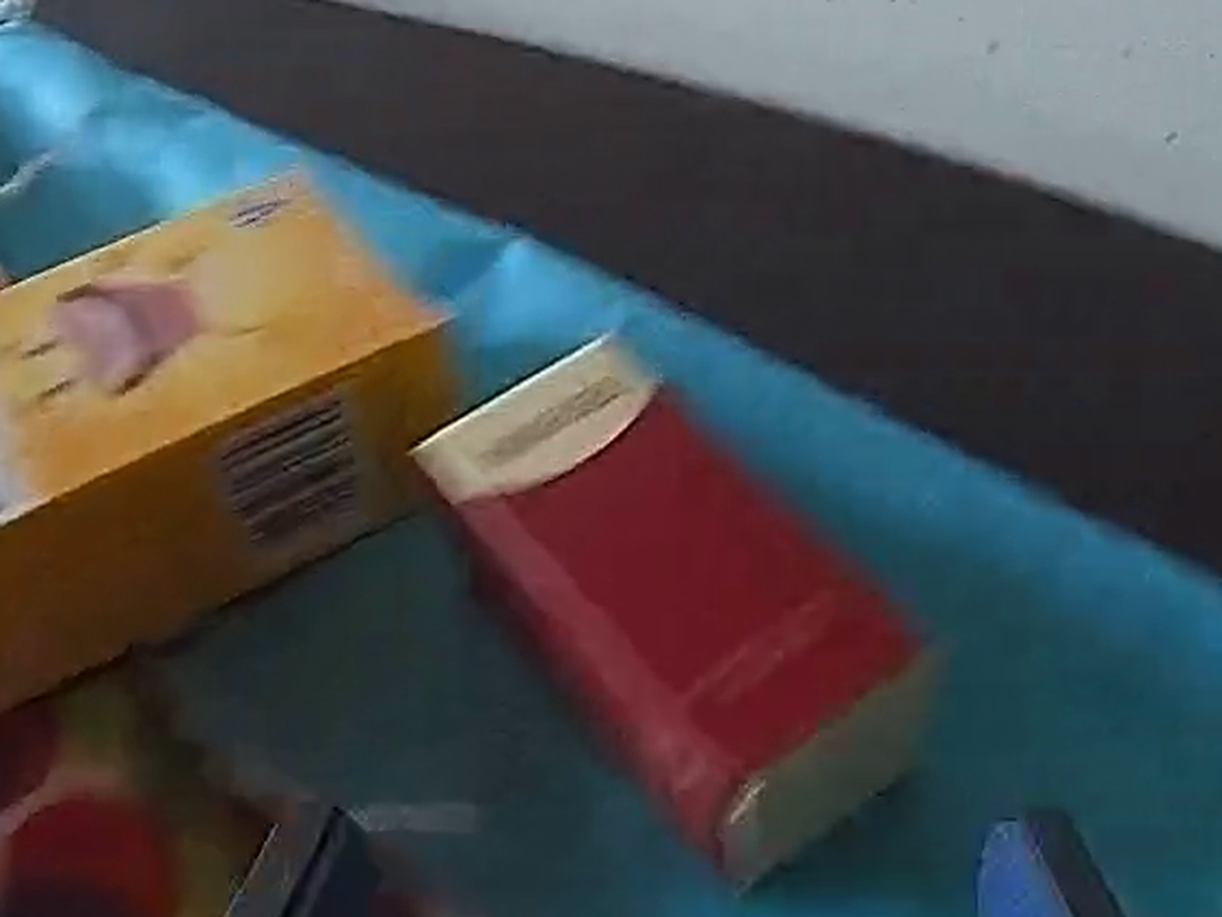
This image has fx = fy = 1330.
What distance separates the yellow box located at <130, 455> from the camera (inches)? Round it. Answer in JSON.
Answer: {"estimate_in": 6}
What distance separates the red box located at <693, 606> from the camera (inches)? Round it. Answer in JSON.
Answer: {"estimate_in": 6}
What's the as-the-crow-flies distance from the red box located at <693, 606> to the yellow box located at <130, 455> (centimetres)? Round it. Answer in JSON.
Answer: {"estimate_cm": 7}
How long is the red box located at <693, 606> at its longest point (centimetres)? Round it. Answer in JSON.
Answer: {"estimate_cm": 7}
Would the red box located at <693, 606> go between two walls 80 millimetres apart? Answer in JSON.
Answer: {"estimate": true}
